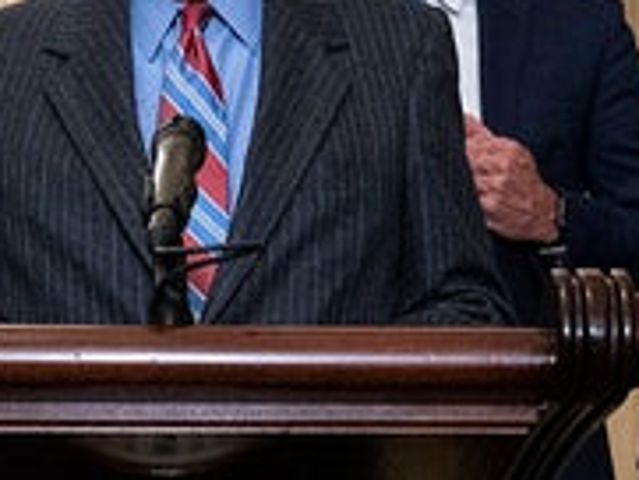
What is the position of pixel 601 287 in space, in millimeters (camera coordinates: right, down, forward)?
(172, 29, 1569)

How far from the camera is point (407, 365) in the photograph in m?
1.54

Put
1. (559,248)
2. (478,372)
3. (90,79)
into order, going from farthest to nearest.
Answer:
(559,248), (90,79), (478,372)

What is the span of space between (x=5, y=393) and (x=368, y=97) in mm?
516

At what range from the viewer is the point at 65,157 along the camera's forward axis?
1897 mm

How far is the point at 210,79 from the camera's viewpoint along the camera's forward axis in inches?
77.7

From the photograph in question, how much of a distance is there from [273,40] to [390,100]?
0.10 metres

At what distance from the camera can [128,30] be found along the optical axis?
77.8 inches

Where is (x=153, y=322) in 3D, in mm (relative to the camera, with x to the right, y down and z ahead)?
(-103, 51, 1576)

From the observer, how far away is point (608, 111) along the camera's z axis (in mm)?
3040

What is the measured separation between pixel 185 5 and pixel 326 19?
0.11 meters

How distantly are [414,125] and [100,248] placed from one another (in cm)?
28

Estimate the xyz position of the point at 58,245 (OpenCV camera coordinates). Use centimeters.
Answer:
(-19, 0, 188)

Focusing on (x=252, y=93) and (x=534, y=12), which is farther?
(x=534, y=12)

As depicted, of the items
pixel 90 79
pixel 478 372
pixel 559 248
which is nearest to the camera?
pixel 478 372

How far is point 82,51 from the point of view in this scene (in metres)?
1.94

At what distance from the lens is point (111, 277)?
1.85 meters

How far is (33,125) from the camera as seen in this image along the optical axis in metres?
1.92

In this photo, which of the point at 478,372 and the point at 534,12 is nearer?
the point at 478,372

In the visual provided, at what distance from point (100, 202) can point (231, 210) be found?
0.32ft

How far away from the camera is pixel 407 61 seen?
200 centimetres

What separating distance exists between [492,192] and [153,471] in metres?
1.07
